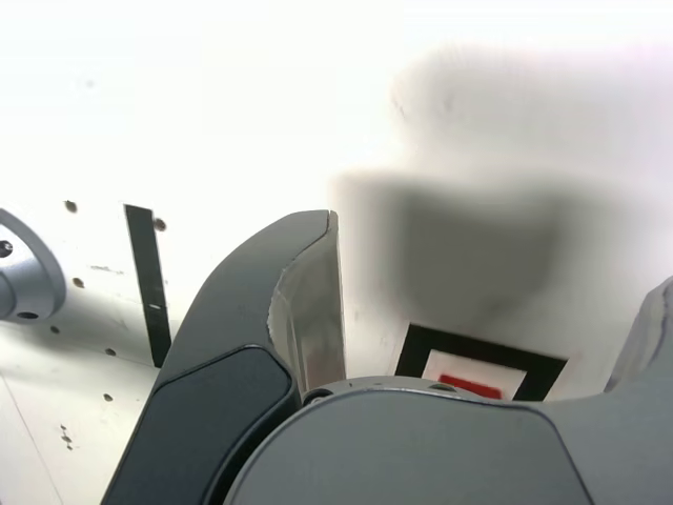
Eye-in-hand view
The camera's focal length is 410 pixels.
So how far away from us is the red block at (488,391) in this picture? 27.2 cm
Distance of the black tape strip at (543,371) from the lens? 25.6 cm
